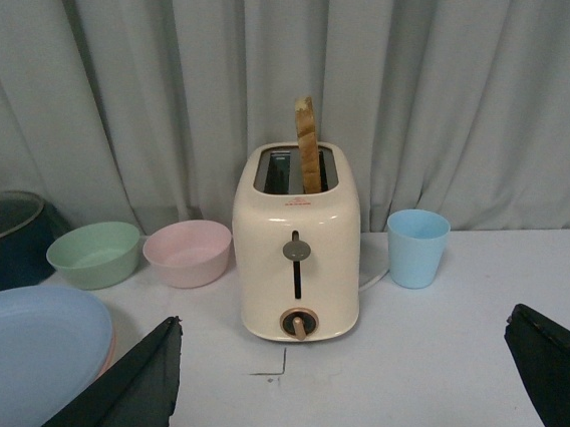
### Tell me the distance from the viewpoint to point x=433, y=74.
A: 47 centimeters
B: 78 centimeters
C: 28 centimeters
A

### Tell me the distance from the viewpoint to point x=161, y=395.
A: 4 centimeters
B: 9 centimeters
C: 2 centimeters
B

### Tell me the distance from the viewpoint to the toaster @ x=295, y=241.
A: 35 centimeters
B: 66 centimeters
A

### Tell me the distance from the viewpoint to point x=406, y=387.
A: 37 centimeters
B: 62 centimeters
C: 23 centimeters
A

### Tell me the distance from the viewpoint to point x=223, y=12.
A: 24 centimeters
B: 86 centimeters
C: 45 centimeters
D: 163 centimeters
C

